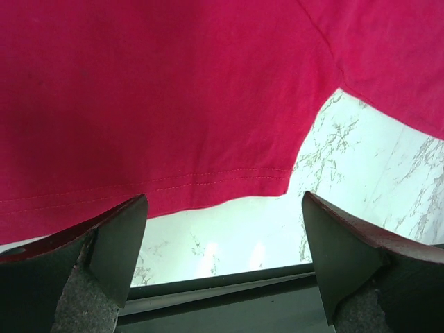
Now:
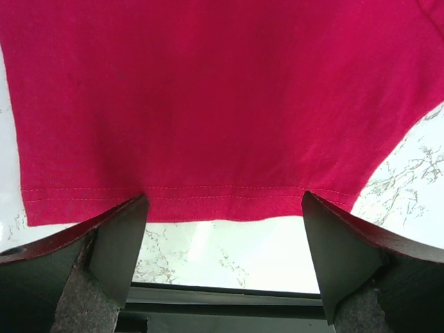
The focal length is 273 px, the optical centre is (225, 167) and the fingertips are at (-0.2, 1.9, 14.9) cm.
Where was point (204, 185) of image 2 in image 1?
[168, 177]
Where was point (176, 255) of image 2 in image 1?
[151, 251]
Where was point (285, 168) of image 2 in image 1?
[234, 153]
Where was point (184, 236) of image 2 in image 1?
[158, 228]
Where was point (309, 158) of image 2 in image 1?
[252, 142]
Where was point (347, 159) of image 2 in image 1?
[280, 140]
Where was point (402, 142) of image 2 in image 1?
[318, 122]
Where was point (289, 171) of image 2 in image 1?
[238, 155]
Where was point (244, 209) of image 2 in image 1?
[205, 195]
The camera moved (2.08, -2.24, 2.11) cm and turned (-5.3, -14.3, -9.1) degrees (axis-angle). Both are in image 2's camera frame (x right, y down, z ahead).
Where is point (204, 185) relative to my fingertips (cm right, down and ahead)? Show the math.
In image 1: (168, 177)
Lens distortion: small
Corrected for the turn = (168, 177) rotated by (5.3, 14.3, 9.1) degrees = (238, 148)
Shift in y = 148 - 185 = -37 px
Pixels from centre = 148 - 167 = -19 px
Depth = (focal length × move down - pixels from centre × move ahead) / shift = (273 × (-2.24) - (-19) × 2.11) / (-37) = (-611.52 - (-40.09)) / (-37) = -571.43 / (-37) = 15.4 cm
Right of the camera = (x - centre x) × depth / focal length = (204 - 225) × 15.4 / 273 = -1.2 cm
Down from the camera = (y - centre y) × depth / focal length = (185 - 167) × 15.4 / 273 = 1.0 cm
Offset = (right, down, depth) - fingertips = (-1.2, 1.0, 15.4) - (-0.2, 1.9, 14.9) = (-1.0, -0.9, 0.5) cm
Would closing now pinch that exact spot? maybe
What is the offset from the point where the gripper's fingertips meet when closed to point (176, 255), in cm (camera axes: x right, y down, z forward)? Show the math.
In image 1: (151, 251)
Lens distortion: small
Corrected for the turn = (151, 251) rotated by (5.3, 14.3, 9.1) degrees = (212, 215)
Shift in y = 215 - 255 = -40 px
Pixels from centre = 215 - 167 = 48 px
Depth = (focal length × move down - pixels from centre × move ahead) / shift = (273 × (-2.24) - 48 × 2.11) / (-40) = (-611.52 - 101.28) / (-40) = -712.8 / (-40) = 17.8 cm
Right of the camera = (x - centre x) × depth / focal length = (176 - 225) × 17.8 / 273 = -3.2 cm
Down from the camera = (y - centre y) × depth / focal length = (255 - 167) × 17.8 / 273 = 5.7 cm
Offset = (right, down, depth) - fingertips = (-3.2, 5.7, 17.8) - (-0.2, 1.9, 14.9) = (-3.0, 3.8, 2.9) cm
Would closing now pinch that exact spot? no
